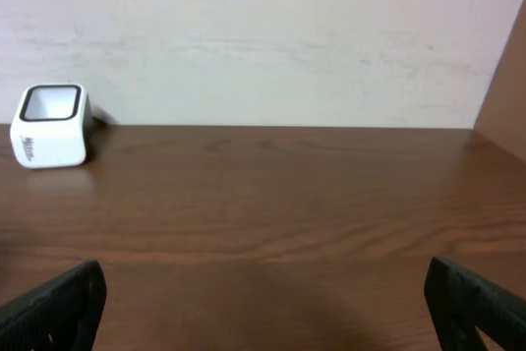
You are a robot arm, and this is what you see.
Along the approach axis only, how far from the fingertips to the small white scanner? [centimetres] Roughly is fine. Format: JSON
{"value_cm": 34}
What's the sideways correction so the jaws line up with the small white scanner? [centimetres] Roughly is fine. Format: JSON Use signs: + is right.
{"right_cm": -28}
